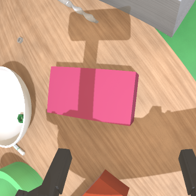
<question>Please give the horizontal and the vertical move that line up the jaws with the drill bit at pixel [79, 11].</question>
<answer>0.06 m left and 0.10 m up.</answer>
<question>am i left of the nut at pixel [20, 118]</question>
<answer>nope</answer>
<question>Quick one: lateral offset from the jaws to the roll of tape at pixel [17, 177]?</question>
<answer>Probably 0.16 m left.</answer>
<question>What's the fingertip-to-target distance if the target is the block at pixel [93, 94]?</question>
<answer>About 0.08 m.</answer>
